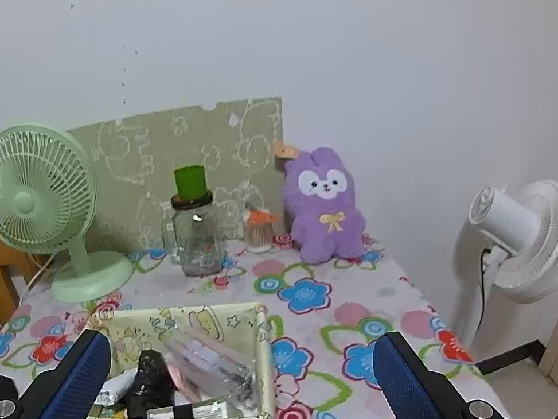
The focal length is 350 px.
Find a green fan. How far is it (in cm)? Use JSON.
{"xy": [35, 180], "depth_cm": 44.8}
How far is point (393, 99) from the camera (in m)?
0.648
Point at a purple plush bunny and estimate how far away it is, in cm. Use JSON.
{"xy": [318, 193], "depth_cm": 61.2}
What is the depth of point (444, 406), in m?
0.069
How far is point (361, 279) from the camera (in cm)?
55.1
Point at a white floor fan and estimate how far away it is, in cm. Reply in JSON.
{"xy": [535, 229], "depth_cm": 56.1}
